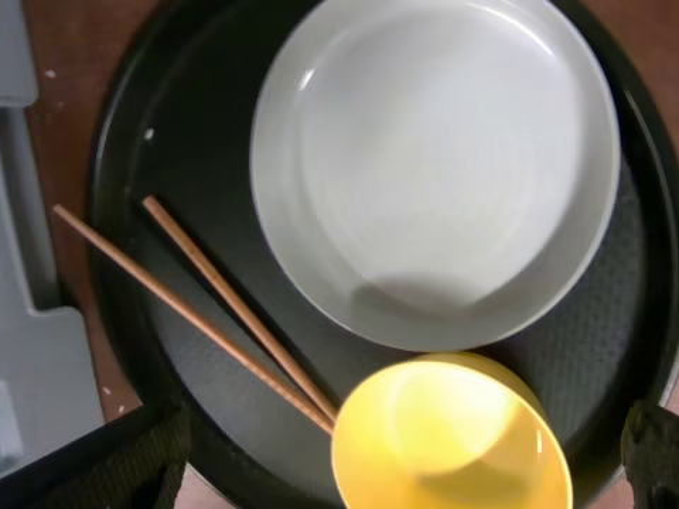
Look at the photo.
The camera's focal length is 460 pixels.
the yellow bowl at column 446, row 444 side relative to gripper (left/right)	right
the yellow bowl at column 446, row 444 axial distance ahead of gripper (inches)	5.0
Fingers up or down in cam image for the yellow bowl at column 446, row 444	down
